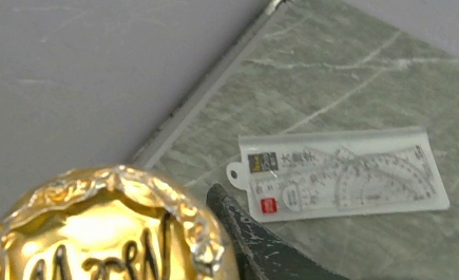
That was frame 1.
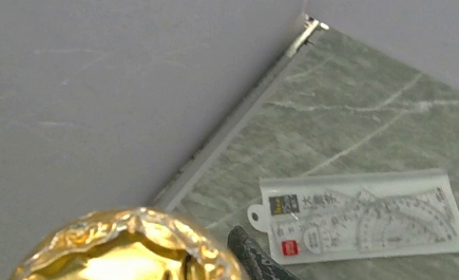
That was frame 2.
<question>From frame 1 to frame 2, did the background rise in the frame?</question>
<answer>no</answer>
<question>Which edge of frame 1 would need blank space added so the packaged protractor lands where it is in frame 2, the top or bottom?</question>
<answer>top</answer>
